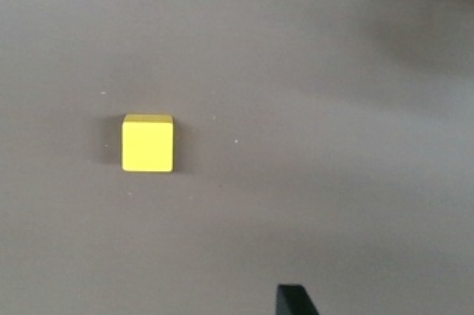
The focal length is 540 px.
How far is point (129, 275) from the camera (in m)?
0.60
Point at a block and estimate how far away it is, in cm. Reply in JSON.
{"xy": [147, 142], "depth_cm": 52.4}
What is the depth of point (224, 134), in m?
0.58
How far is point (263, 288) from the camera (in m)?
0.60
